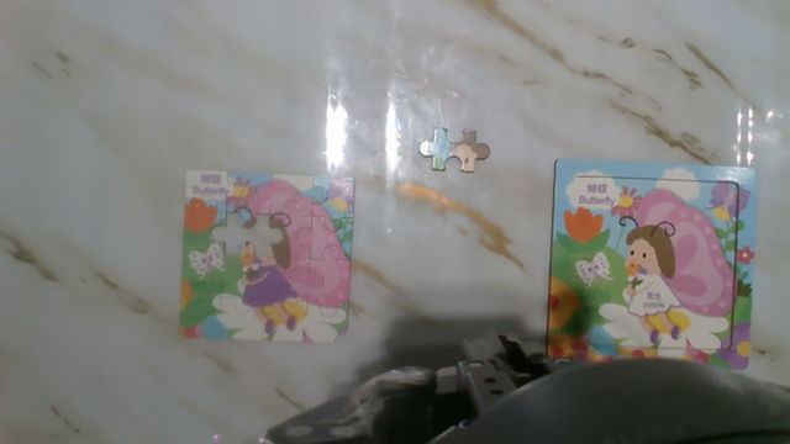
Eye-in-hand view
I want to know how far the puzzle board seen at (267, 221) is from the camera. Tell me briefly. The depth is 405 mm.
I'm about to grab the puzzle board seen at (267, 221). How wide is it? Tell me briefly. I'd say 119 mm.
